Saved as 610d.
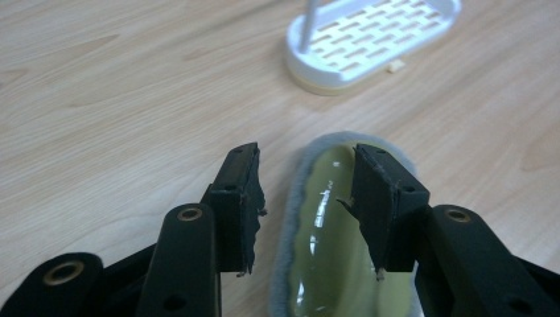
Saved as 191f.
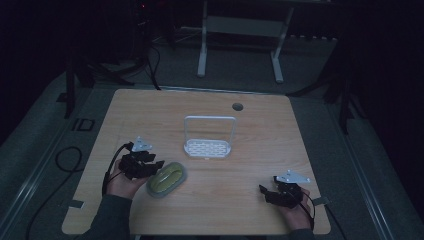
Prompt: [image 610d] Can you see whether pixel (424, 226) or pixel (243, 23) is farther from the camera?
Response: pixel (243, 23)

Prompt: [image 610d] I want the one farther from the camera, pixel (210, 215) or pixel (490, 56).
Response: pixel (490, 56)

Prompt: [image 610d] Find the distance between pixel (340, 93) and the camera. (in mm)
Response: 224

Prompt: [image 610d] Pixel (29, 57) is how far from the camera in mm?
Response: 227

